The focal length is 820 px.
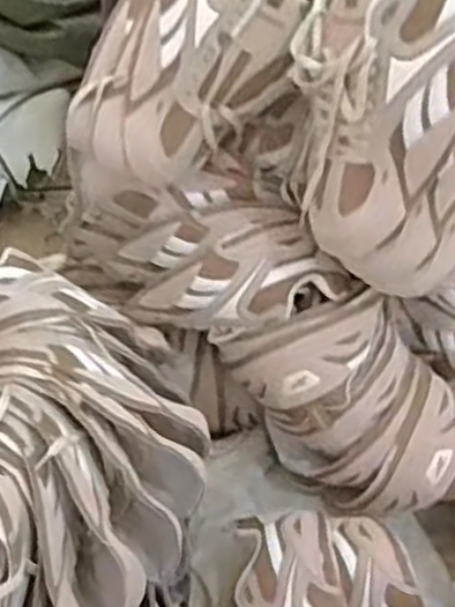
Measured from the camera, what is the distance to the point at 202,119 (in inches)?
30.81

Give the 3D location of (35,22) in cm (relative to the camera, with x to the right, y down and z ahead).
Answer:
(-30.3, -42.9, 134.4)

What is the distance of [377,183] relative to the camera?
28.41 inches

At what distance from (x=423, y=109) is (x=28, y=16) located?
0.853 meters

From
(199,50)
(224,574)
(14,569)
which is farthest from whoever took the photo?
(224,574)

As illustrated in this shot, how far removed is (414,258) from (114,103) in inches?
12.07

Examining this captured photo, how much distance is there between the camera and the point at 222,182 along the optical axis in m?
0.861

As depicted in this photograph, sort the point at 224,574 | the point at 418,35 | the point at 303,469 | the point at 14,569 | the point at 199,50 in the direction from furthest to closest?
the point at 303,469 > the point at 224,574 > the point at 199,50 > the point at 418,35 > the point at 14,569

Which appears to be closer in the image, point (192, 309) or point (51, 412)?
point (51, 412)

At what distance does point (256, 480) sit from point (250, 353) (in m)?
0.181

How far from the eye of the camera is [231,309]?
83.6 cm

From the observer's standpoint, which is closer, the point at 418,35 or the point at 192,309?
the point at 418,35

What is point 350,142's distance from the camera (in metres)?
0.721

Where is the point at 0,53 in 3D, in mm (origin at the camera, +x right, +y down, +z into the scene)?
(-375, -402, 1402)

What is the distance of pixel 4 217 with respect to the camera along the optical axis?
1.277 meters

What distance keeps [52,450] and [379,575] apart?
33.2 centimetres

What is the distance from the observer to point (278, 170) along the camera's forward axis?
2.881 feet

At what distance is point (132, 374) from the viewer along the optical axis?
0.764 m

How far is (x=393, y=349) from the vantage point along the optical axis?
2.809 ft

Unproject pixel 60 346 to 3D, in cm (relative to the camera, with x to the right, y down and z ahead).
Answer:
(-15.0, 3.9, 73.2)

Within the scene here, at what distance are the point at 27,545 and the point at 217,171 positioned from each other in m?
0.435

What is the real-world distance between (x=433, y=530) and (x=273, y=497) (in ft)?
0.594

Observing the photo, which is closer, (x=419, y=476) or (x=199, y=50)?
(x=199, y=50)
